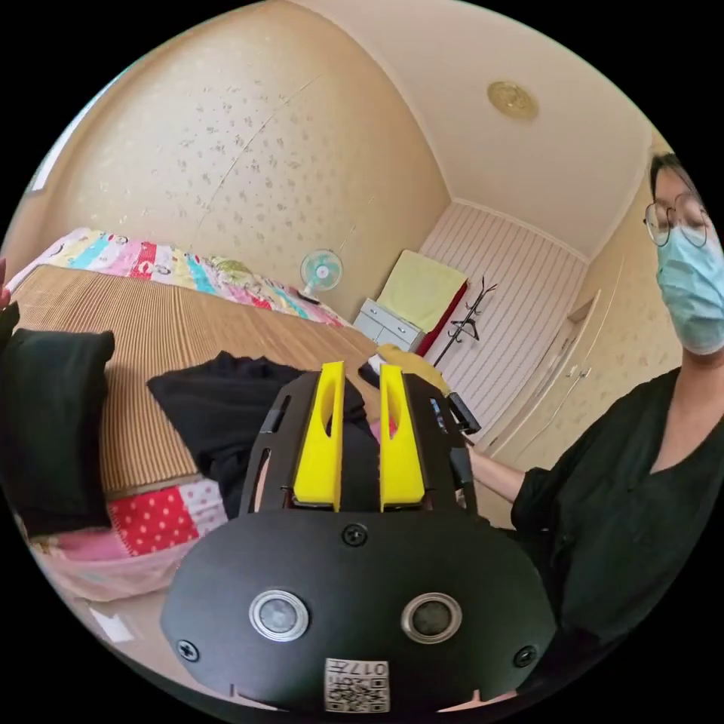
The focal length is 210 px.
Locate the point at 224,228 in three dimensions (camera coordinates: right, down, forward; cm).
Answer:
(-132.3, -132.0, 144.1)

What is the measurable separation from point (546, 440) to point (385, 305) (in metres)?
2.979

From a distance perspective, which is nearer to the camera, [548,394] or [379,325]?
[548,394]

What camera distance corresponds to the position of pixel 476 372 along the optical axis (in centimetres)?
317.6

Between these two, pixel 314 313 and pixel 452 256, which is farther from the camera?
pixel 452 256

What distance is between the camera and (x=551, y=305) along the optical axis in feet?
8.090

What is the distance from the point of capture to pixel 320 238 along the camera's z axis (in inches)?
87.65

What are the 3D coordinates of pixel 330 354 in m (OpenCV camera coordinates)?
(-0.197, -0.088, 1.159)

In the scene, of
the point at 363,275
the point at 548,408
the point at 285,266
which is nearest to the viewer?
the point at 548,408

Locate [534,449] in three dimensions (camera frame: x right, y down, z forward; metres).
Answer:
(1.329, 0.630, 1.291)

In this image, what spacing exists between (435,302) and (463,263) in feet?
3.170

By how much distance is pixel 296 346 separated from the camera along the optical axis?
99.8 centimetres

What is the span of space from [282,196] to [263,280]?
90.6 cm

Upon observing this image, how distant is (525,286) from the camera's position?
2663 millimetres

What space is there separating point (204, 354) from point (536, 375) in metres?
3.759

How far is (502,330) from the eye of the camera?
2918 mm

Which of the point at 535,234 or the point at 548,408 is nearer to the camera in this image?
the point at 548,408

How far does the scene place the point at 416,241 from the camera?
334.1 cm

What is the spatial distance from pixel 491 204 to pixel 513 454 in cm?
392.9

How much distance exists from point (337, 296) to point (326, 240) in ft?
2.910

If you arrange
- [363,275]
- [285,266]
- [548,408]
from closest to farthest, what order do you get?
[548,408]
[285,266]
[363,275]

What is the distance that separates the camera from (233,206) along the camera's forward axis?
136.0 centimetres

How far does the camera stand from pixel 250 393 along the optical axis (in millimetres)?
452
